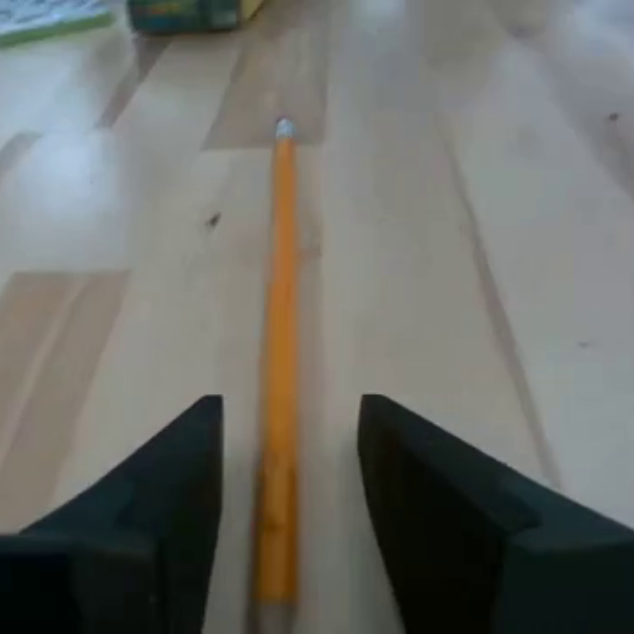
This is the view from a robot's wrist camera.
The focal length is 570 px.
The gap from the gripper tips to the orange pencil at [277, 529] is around 0.9 inches.
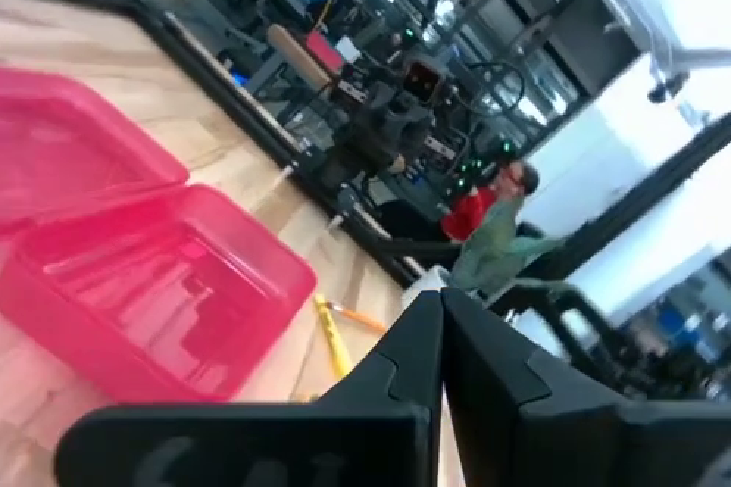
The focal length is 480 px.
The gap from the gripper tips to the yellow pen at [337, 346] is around 15.0 inches.
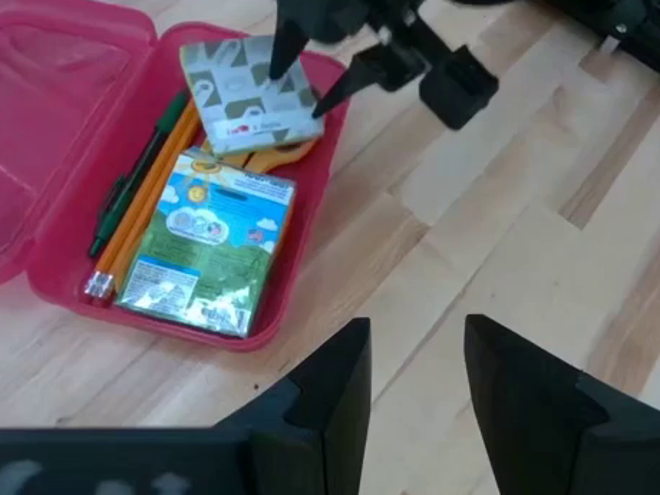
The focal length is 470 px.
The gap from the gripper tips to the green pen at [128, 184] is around 10.2 inches.
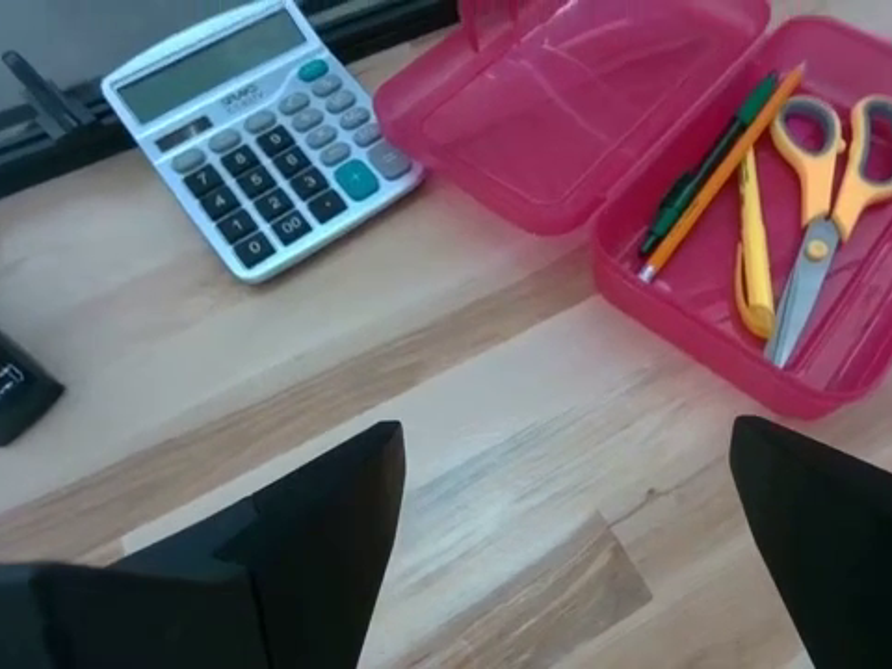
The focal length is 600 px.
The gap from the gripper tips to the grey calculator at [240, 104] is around 12.3 inches.
